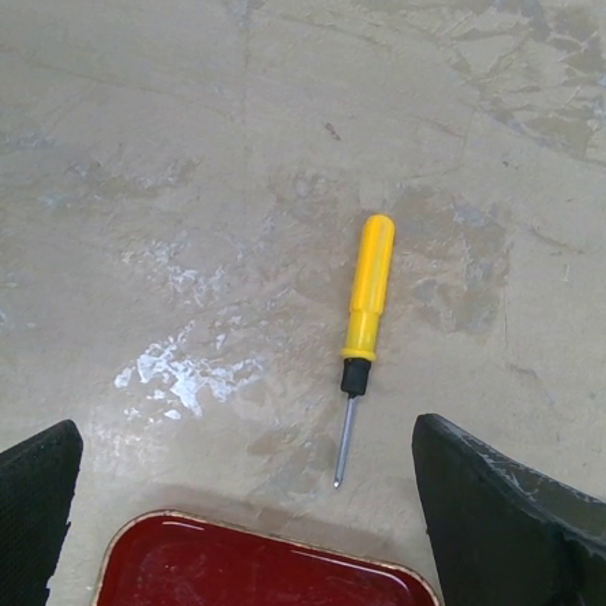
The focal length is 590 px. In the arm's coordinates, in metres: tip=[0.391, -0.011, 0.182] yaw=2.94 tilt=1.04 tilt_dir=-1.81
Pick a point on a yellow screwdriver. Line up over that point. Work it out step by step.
Yellow screwdriver: at (371, 276)
Spot straight below the gripper: (246, 441)
Gap right in the image ≈ 0.066 m
Gap up in the image ≈ 0.086 m
Image right, in the arm's axes = (cos(yaw), sin(yaw)) = (cos(2.94), sin(2.94)) = (-0.980, 0.200)
Image up, in the arm's axes = (-sin(yaw), cos(yaw)) = (-0.200, -0.980)
Move = gap right × image right + gap up × image up = 0.066 × (-0.980, 0.200) + 0.086 × (-0.200, -0.980) = (-0.082, -0.071) m
New position = tip + move = (0.391, -0.011) + (-0.082, -0.071) = (0.309, -0.082) m
Distance to move = √((-0.082)² + (-0.071)²) = 0.108 m
Lined up already (within 0.02 m)? 0.108 ≥ 0.02, so no
